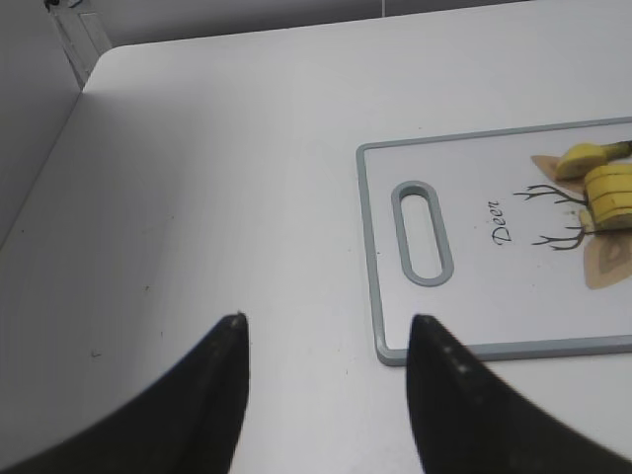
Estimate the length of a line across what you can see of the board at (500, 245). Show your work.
True size: about 18.9 cm
Endpoints: (366, 257), (609, 236)
Size in pixels = sqrt((609 - 366)^2 + (257 - 236)^2) = 244 px
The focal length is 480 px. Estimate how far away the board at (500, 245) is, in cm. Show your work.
Depth = focal length * true size / size in pixels = 480 * 18.9 / 244 = 37.2 cm
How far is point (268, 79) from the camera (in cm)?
57.2
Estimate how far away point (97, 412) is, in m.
0.338
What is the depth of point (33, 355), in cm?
36.9
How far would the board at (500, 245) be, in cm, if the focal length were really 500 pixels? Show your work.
Depth = focal length * true size / size in pixels = 500 * 18.9 / 244 = 38.7 cm
